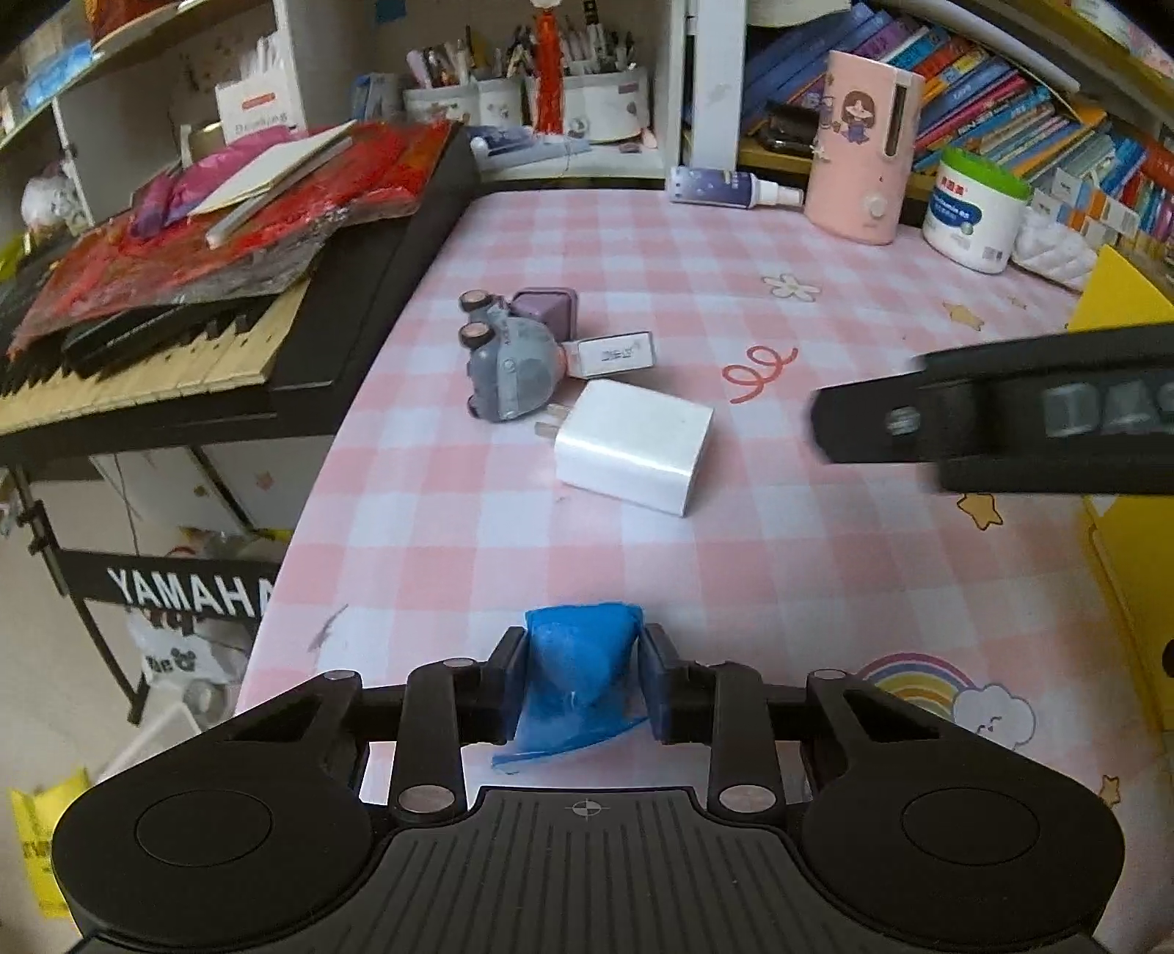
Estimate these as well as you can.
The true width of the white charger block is 51 millimetres.
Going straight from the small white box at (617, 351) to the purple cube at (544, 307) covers 52 millimetres.
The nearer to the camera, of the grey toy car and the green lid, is the grey toy car.
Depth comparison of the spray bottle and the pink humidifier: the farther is the spray bottle.
